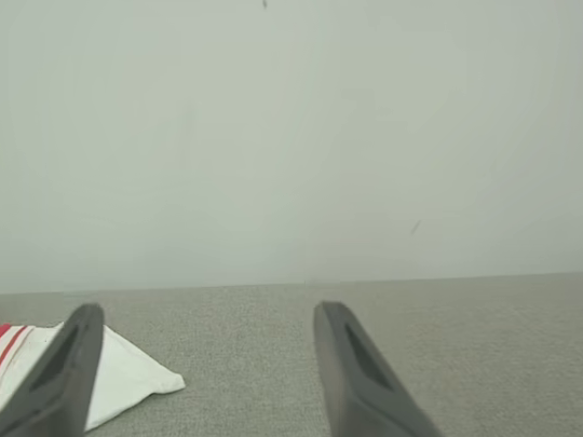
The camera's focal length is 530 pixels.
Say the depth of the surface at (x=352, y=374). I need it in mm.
Around 95 mm.
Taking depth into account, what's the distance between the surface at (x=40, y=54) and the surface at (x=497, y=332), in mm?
Approximately 512 mm.
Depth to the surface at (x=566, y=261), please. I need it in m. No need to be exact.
The depth is 0.72 m.
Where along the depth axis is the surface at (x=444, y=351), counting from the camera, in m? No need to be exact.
Around 0.37 m.
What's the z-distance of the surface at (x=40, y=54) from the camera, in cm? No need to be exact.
Looks like 55 cm.
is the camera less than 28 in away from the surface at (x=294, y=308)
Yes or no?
Yes.
